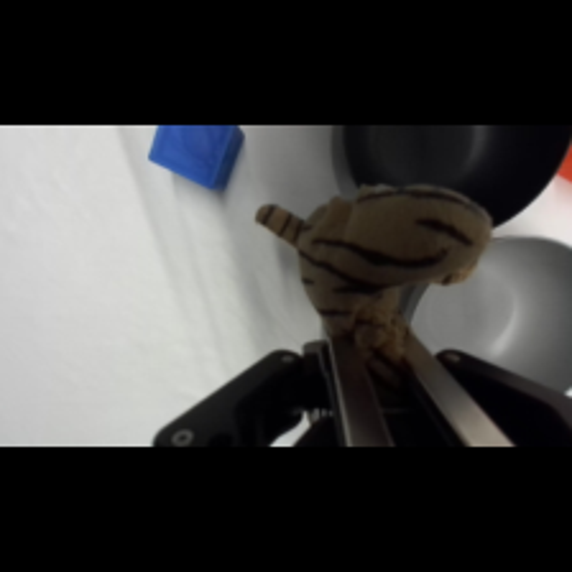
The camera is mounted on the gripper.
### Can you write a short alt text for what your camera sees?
A robot gripper holds a striped stuffed animal above a white surface, with bowls and a blue block nearby.

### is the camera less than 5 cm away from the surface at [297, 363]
No.

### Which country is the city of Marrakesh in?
Morocco

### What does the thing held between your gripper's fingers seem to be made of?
It seems to be made of soft, plush fabric.

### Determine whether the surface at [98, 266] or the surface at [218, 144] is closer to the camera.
The surface at [218, 144].

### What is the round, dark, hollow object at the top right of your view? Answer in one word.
Bowl

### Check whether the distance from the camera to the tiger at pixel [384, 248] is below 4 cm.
No.

